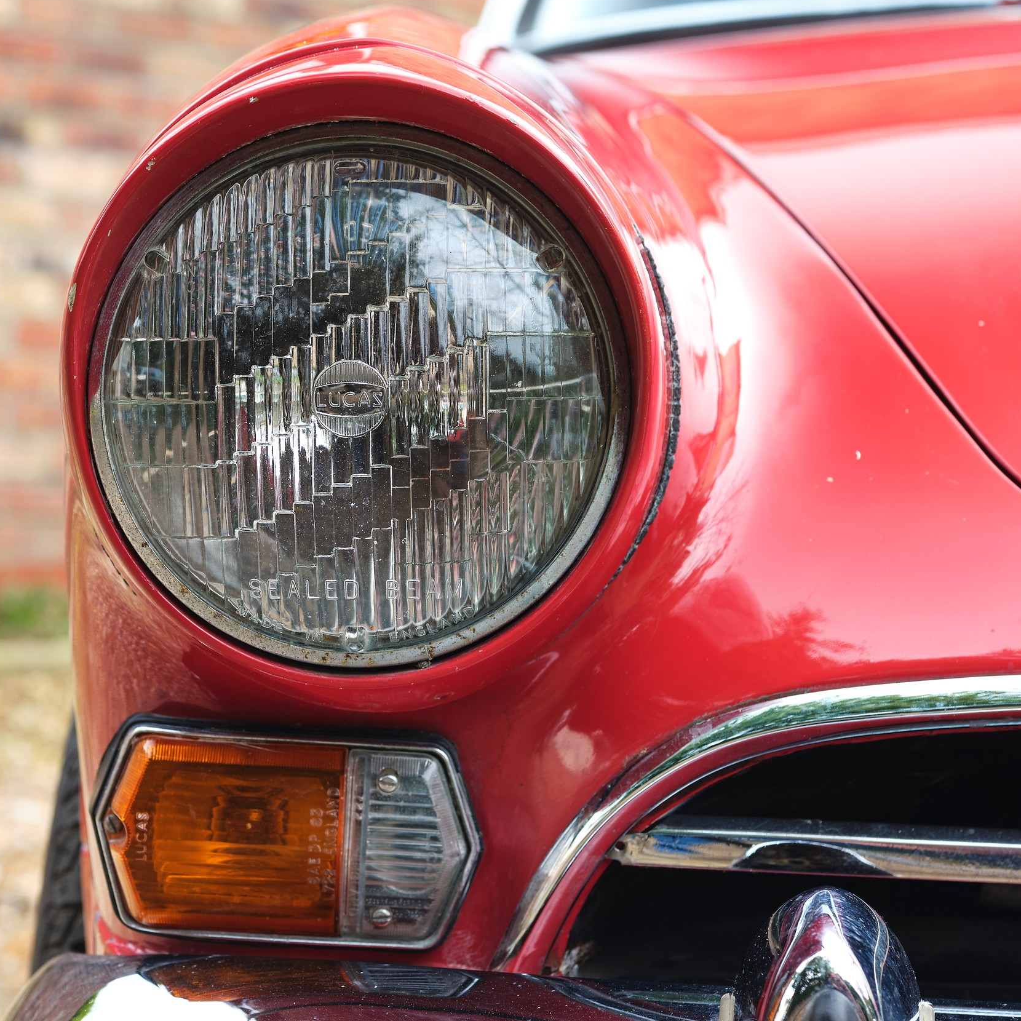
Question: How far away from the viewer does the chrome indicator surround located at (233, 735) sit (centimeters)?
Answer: Its depth is about 65.8 cm.

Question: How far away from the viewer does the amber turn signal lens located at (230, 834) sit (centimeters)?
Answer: Its depth is about 67.1 cm.

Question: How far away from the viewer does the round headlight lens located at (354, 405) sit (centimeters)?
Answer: Its depth is about 63.8 cm.

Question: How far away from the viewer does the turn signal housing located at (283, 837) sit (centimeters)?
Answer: Its depth is about 66.7 cm.

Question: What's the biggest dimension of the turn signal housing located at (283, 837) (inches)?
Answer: Roughly 5.0 in at its longest.

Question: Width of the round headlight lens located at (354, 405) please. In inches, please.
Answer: Approximately 6.6 in.

